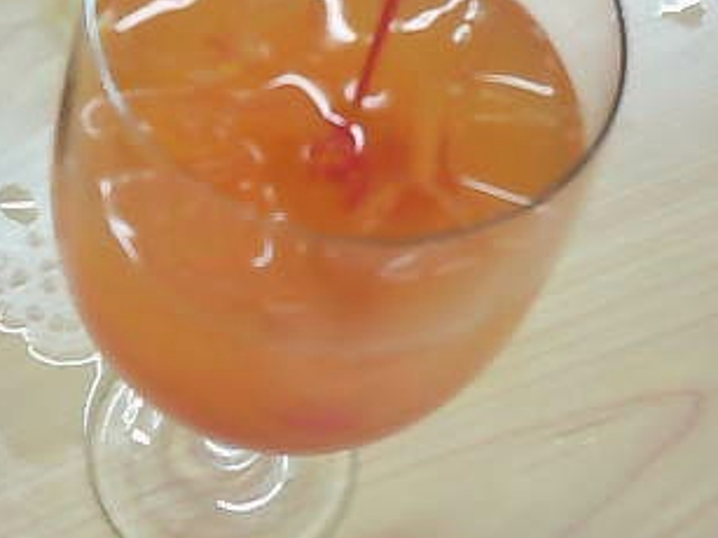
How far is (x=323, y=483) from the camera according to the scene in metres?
0.302

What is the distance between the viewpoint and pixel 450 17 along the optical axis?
0.153 m

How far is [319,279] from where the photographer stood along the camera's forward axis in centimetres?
12.6

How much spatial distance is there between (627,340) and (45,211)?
0.184 metres

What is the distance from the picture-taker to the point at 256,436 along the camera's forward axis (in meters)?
0.156

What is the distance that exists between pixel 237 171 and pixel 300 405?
0.033 meters

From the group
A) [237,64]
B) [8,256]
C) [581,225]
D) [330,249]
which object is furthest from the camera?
[581,225]

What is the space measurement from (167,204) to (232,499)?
18.4cm

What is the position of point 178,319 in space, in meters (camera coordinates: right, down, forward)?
(-0.023, 0.006, 0.132)

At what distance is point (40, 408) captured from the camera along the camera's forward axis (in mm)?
295

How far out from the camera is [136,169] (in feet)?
0.412

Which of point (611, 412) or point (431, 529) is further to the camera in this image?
point (611, 412)

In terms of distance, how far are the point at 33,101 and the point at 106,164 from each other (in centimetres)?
22.4

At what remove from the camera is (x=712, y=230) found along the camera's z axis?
14.26 inches

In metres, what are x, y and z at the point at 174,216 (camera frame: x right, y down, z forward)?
(-0.022, -0.006, 0.125)

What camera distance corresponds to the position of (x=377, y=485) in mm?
306

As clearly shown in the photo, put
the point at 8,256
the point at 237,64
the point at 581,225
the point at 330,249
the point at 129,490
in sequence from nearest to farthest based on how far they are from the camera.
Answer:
the point at 330,249 → the point at 237,64 → the point at 129,490 → the point at 8,256 → the point at 581,225

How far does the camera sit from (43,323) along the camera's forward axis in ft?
1.001

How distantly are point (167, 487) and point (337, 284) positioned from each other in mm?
182

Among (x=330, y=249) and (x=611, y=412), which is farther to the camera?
(x=611, y=412)

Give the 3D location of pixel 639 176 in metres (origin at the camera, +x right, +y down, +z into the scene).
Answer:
(0.092, -0.031, 0.366)

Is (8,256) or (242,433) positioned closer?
(242,433)
